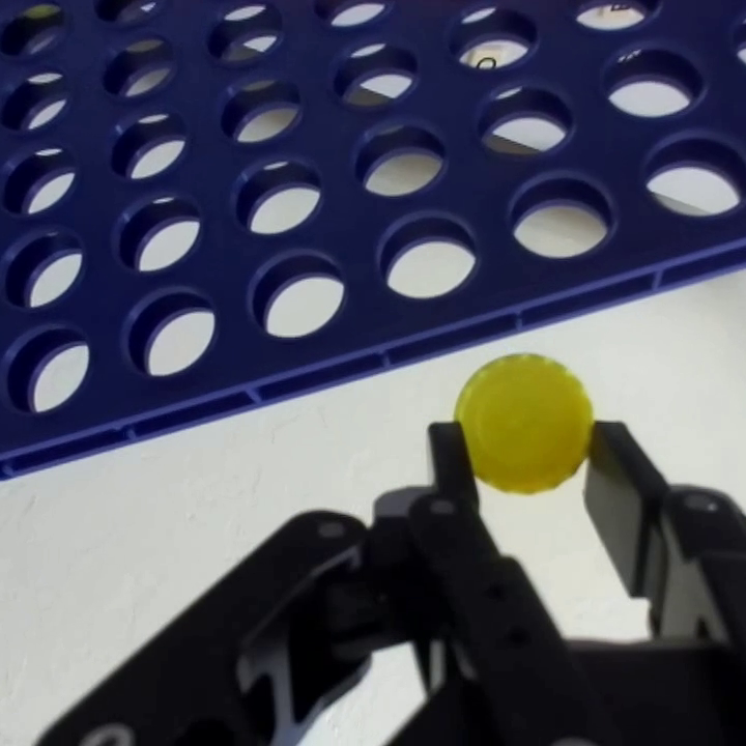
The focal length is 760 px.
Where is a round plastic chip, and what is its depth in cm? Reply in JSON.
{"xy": [525, 407], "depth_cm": 16.5}
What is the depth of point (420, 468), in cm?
42.6
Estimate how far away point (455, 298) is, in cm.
18.5
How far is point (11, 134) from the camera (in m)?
0.23
